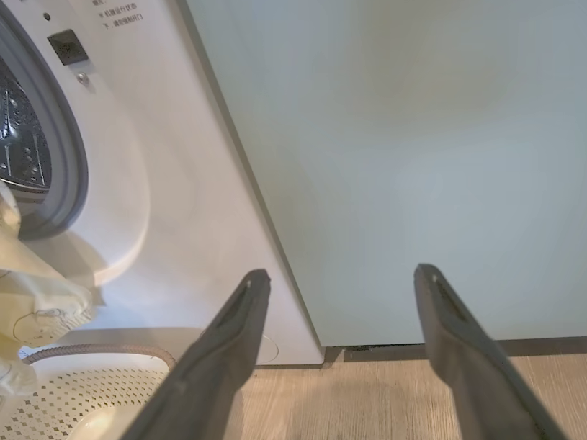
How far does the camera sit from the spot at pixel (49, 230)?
Roughly 17.5 inches

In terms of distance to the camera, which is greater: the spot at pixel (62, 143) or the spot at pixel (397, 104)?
The spot at pixel (62, 143)

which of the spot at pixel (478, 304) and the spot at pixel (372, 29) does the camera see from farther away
The spot at pixel (478, 304)

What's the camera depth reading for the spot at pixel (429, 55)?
Roughly 8.7 inches

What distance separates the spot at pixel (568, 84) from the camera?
Roughly 8.4 inches

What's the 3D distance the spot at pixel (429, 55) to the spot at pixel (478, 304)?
Roughly 11.1 inches

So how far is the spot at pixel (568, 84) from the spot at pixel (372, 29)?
Roughly 5.4 inches

